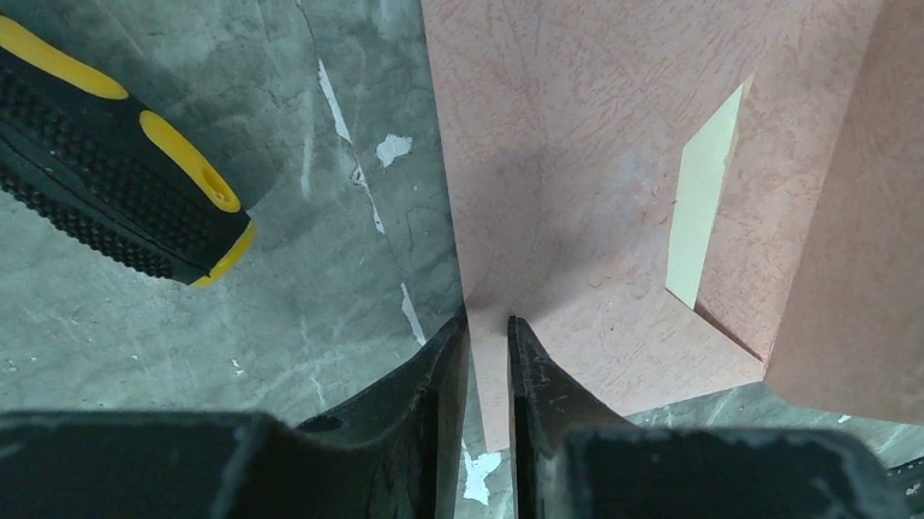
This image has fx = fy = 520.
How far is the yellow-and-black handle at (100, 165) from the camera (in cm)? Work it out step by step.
True size ≈ 2.5 cm
Edges: (57, 228), (143, 105)
Size in pixels = √((143 − 57)² + (228 − 105)²) = 150 px
Distance = focal length × true size ÷ size in pixels = 520 × 2.5 ÷ 150 = 8.7 cm
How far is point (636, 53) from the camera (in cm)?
11.8
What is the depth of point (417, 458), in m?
0.07
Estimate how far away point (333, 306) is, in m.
0.14
